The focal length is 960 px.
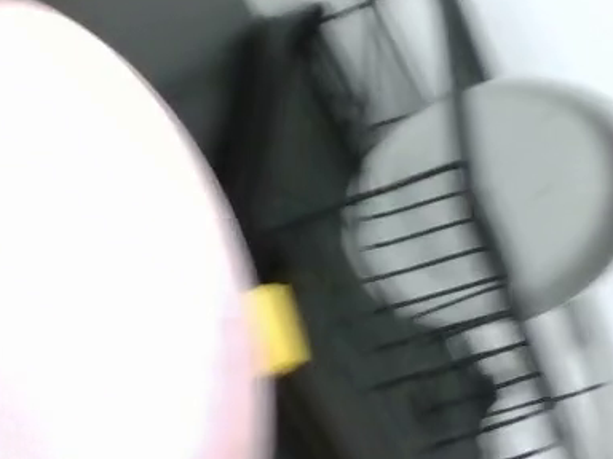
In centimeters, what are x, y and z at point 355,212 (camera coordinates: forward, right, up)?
(61.9, 3.1, 1.1)

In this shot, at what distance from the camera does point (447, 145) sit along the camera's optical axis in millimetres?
589

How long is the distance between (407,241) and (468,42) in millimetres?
149

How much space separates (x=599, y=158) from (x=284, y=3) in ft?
0.773

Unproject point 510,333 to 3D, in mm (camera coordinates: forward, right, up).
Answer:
(670, 142, -73)

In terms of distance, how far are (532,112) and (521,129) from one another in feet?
0.044

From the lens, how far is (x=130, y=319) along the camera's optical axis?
1.161 ft

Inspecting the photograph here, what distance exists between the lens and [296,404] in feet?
1.557

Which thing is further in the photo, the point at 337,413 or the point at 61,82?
the point at 337,413

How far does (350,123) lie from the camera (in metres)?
0.691

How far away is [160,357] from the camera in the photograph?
35.6cm

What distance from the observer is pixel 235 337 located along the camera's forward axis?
385 mm

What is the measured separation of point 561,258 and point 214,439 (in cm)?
36.3

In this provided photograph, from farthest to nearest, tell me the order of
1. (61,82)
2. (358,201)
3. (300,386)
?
1. (358,201)
2. (300,386)
3. (61,82)

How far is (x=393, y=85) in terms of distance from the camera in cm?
68.4

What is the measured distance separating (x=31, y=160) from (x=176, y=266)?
0.245 ft

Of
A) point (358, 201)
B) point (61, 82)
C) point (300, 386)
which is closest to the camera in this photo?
point (61, 82)

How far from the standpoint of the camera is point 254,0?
2.165 feet

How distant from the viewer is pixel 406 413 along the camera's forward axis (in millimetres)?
604

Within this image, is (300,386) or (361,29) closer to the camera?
(300,386)

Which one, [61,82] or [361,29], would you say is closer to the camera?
[61,82]

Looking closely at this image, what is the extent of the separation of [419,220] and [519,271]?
0.302ft

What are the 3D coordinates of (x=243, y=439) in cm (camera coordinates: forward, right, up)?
(36.5, -2.3, -7.9)
